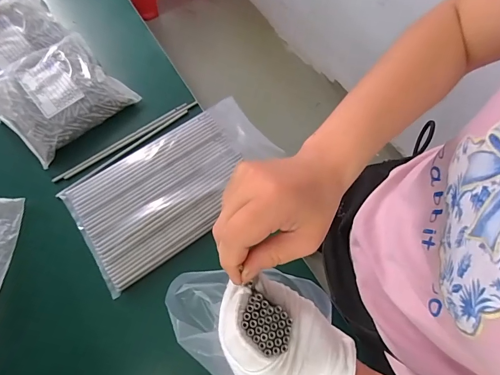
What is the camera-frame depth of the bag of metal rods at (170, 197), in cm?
57.4
